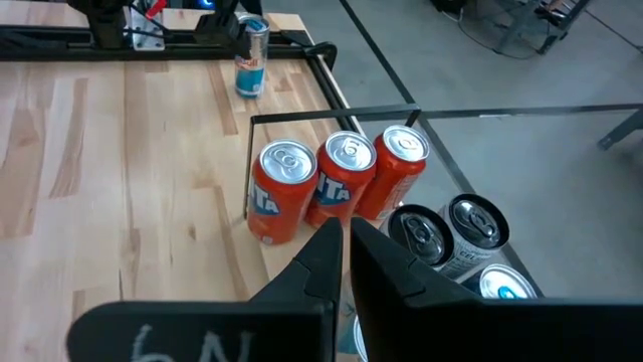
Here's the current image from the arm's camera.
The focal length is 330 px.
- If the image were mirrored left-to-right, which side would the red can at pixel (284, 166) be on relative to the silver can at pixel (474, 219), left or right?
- Right
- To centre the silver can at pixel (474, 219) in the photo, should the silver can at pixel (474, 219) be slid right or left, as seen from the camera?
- Left
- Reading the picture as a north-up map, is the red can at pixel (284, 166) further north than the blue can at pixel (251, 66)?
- No
